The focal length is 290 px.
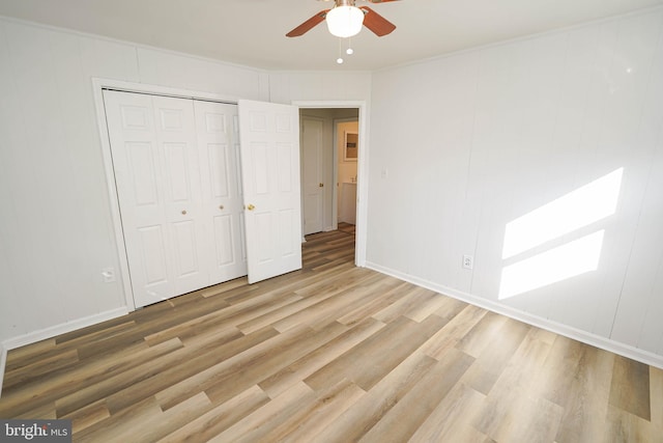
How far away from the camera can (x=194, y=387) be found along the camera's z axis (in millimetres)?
1915

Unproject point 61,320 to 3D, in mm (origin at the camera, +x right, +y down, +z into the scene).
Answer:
(-2303, 840, 2510)

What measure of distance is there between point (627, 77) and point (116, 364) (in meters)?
4.16

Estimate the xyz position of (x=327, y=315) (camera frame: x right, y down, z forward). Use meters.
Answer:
(-0.03, 0.89, 2.77)

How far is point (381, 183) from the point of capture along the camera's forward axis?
3639 mm

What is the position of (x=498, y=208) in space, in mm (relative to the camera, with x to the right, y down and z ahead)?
(1561, -126, 2744)

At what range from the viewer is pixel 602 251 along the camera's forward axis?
2268 millimetres

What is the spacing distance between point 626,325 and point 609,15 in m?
2.24

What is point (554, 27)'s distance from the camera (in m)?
2.22

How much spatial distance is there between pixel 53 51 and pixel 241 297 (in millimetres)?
2565

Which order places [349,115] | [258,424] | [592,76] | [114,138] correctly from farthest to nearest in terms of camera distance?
[349,115] → [114,138] → [592,76] → [258,424]

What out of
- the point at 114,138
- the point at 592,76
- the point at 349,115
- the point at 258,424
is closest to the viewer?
the point at 258,424

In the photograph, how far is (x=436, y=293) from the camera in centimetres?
324

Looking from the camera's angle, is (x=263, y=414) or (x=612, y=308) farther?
(x=612, y=308)

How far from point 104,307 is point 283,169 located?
2.22 m

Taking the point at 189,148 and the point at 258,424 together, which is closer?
the point at 258,424

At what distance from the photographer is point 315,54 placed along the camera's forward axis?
288 centimetres

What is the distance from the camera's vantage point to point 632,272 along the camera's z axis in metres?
2.17

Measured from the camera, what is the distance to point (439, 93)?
297cm

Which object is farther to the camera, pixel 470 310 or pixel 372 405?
pixel 470 310

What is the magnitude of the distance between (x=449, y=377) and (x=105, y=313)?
2972 millimetres

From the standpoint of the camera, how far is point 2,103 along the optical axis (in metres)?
2.11

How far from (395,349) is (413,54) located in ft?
8.88
